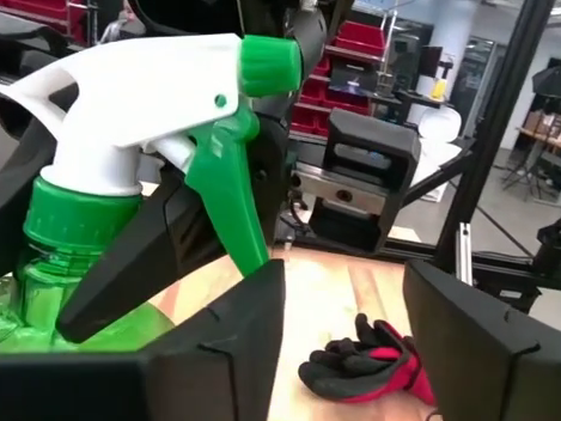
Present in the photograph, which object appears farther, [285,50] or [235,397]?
[285,50]

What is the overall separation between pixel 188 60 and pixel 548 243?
870mm

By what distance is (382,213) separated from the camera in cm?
14.2

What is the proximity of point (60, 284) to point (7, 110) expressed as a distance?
0.349 ft

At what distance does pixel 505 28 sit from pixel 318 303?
5.10m

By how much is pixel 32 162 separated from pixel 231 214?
6.5 cm

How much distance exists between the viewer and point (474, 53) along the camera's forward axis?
4339mm

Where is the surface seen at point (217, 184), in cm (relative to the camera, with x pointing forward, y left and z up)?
(10.9, 1.7, 0.7)

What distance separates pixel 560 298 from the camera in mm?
2440

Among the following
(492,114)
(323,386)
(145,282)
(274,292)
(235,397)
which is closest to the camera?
(235,397)

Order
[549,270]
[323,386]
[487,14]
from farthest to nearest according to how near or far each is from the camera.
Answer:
[487,14]
[549,270]
[323,386]

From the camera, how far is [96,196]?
11.3 centimetres

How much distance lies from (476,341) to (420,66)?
172.69 inches

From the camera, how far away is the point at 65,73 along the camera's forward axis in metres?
0.12

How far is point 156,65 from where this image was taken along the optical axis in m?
0.11

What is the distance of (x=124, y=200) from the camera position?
0.12m

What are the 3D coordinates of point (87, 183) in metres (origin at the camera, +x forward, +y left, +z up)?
(0.112, 0.053, 0.007)

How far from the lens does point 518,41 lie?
585mm

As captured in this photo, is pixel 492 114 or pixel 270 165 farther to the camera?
pixel 492 114

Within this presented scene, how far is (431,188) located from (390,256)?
0.505 ft

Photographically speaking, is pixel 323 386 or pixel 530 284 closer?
pixel 323 386

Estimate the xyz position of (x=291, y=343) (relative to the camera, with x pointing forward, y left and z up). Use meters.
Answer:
(0.492, -0.014, -0.170)

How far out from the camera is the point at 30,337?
115 mm
